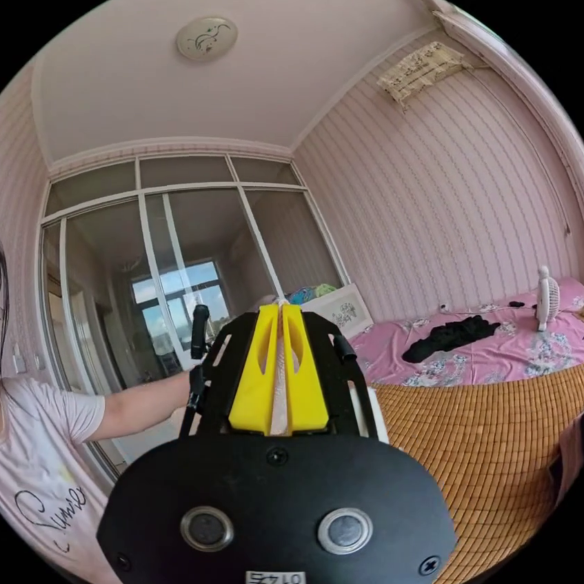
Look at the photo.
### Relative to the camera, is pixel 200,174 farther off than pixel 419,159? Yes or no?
Yes.

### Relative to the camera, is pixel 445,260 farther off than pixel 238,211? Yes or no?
No.

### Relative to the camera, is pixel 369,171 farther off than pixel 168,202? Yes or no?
Yes.

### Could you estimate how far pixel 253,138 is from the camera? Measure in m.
1.94 metres.

